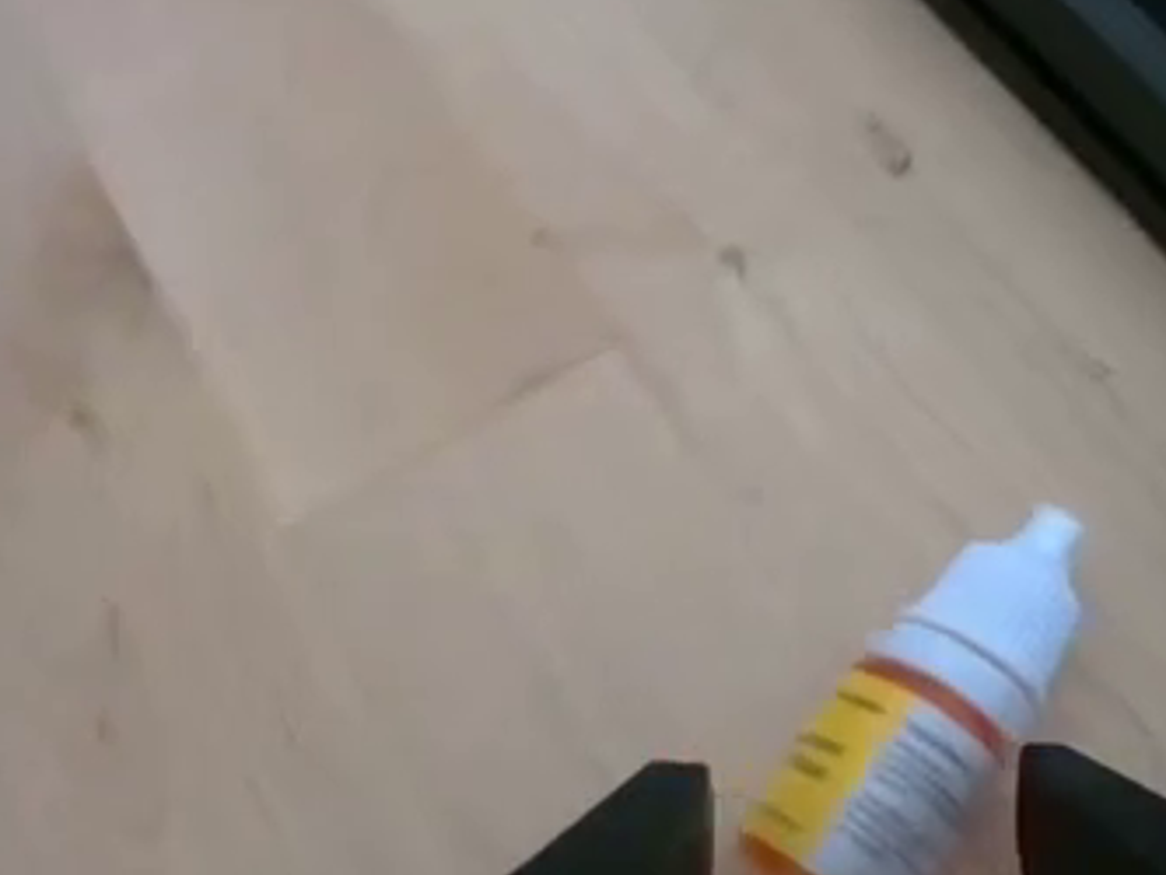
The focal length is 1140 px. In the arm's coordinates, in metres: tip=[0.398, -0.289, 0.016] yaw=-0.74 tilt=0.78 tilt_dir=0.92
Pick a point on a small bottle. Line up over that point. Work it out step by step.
Small bottle: pixel (912, 747)
Going straight down, the gripper lands at: (866, 787)
Offset right in the picture ≈ 0.004 m
Offset up in the picture ≈ 0.003 m
Picture right, in the arm's axes = (cos(yaw), sin(yaw)) = (cos(-0.74), sin(-0.74)) = (0.738, -0.674)
Picture up, in the arm's axes = (-sin(yaw), cos(yaw)) = (0.674, 0.738)
Move = offset right × picture right + offset up × picture up = 0.004 × (0.738, -0.674) + 0.003 × (0.674, 0.738) = (0.005, 0.000) m
New position = tip + move = (0.398, -0.289) + (0.005, 0.000) = (0.403, -0.289) m
Distance to move = √(0.005² + 0.000²) = 0.005 m
Already lined up (within 0.02 m)? 0.005 < 0.02, so yes
